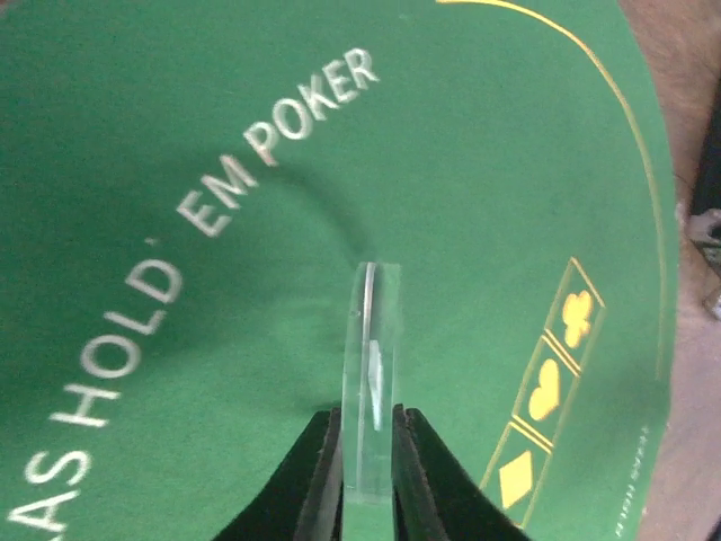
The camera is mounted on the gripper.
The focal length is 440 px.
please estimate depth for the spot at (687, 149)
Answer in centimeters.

33.8 centimetres

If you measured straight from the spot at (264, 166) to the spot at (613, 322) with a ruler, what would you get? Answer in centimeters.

25.1 centimetres

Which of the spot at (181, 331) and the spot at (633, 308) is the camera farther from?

The spot at (633, 308)

